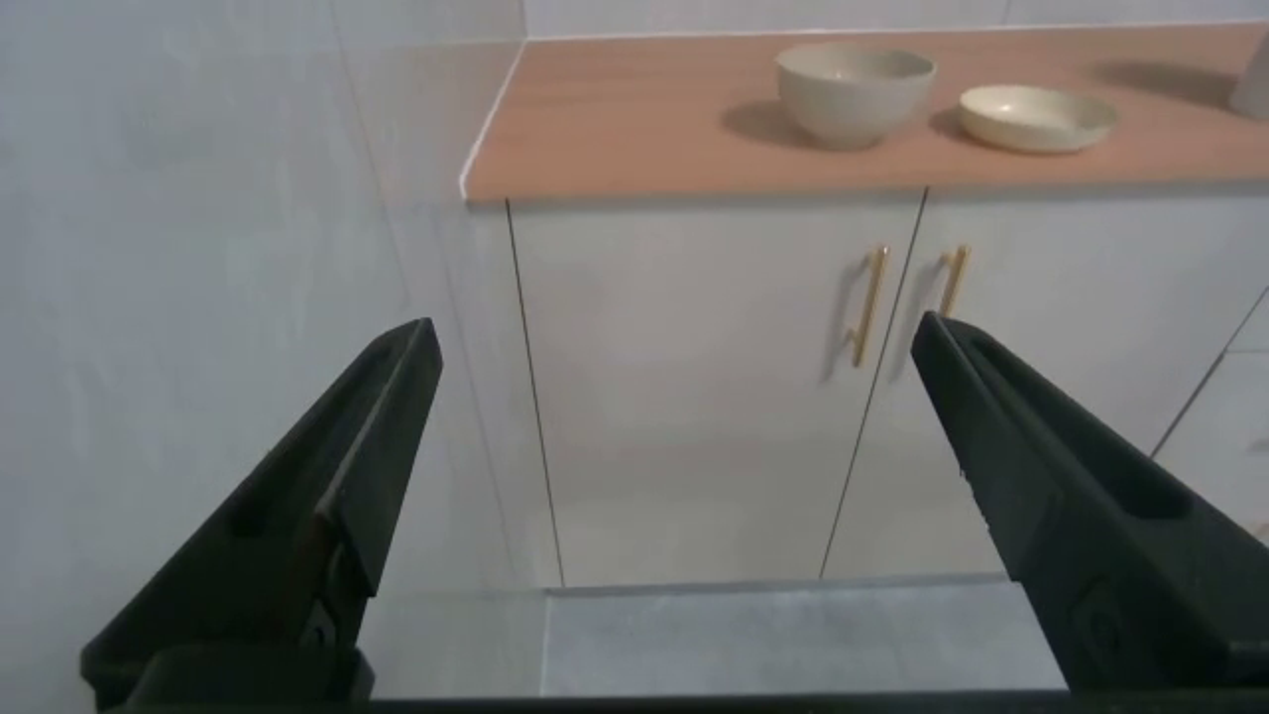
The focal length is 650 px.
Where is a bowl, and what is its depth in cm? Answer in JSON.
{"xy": [855, 92], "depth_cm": 53.5}
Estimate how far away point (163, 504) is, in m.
0.193
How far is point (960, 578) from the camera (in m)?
1.072
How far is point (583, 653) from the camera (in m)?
1.011
